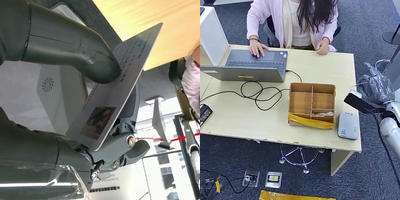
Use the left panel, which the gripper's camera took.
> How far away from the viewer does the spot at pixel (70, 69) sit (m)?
1.179
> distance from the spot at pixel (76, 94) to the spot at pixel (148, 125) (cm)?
450.8
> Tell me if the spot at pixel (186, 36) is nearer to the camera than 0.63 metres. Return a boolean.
True
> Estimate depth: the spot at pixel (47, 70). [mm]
1118
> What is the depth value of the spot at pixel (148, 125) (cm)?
528.2
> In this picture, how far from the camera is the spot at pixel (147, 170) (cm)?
516.5
